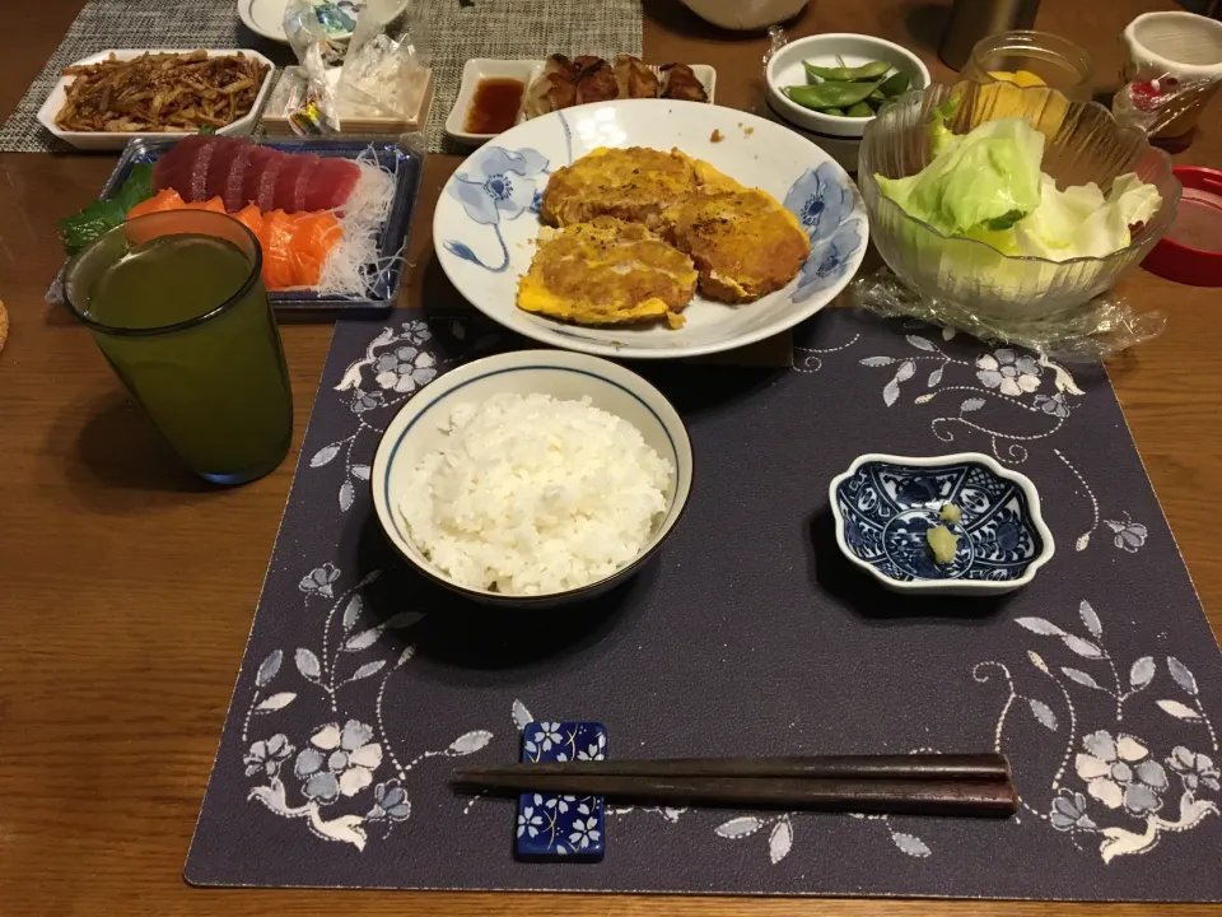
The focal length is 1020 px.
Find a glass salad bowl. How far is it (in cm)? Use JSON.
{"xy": [975, 259], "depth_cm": 50.1}
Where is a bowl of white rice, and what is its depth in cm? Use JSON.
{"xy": [531, 478], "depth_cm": 41.5}
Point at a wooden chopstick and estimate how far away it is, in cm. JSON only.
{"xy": [772, 791], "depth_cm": 36.9}
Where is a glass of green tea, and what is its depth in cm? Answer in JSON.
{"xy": [191, 338], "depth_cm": 40.4}
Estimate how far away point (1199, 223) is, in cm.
57.4
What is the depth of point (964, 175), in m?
0.519
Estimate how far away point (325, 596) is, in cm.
42.7
